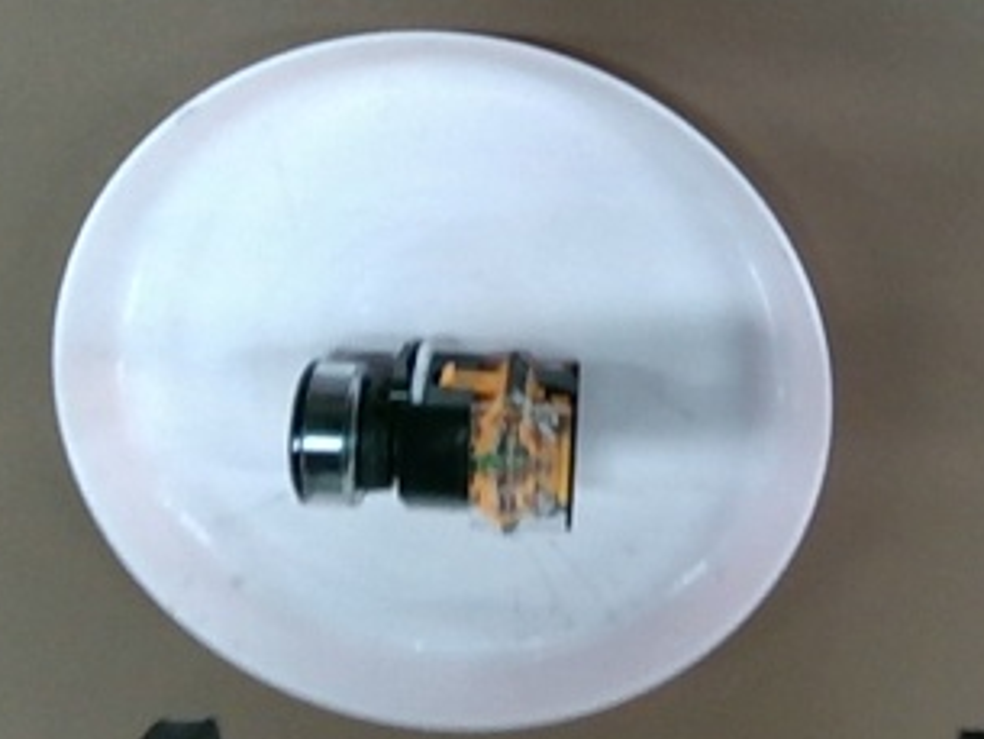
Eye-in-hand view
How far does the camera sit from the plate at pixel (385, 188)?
29.5 cm

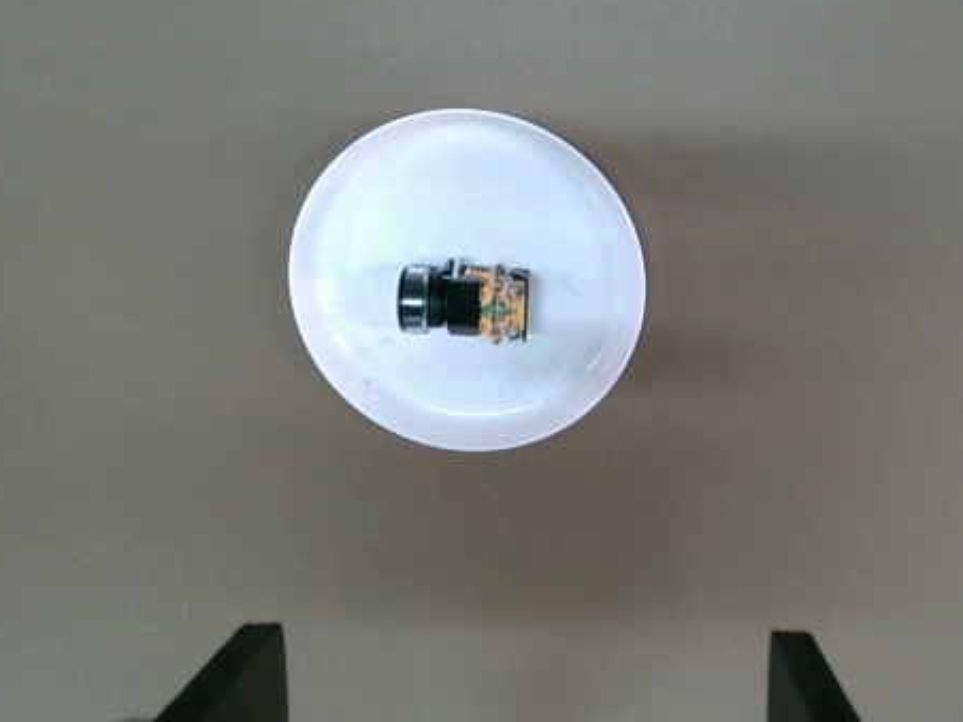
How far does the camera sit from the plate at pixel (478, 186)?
42.6 cm

